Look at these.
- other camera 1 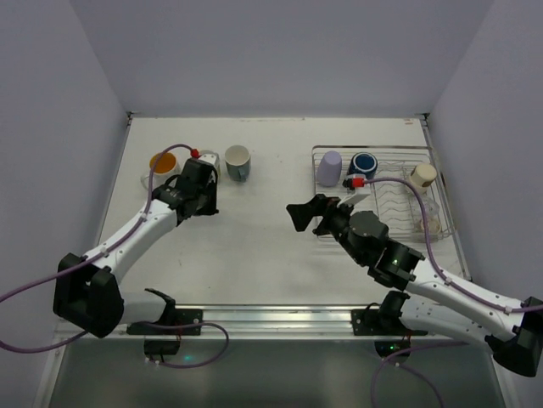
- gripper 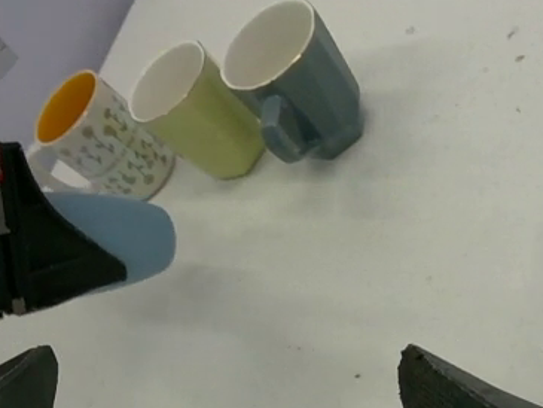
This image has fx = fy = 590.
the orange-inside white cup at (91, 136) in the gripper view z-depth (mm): 543
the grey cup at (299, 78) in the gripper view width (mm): 76
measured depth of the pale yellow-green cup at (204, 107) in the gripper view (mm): 471
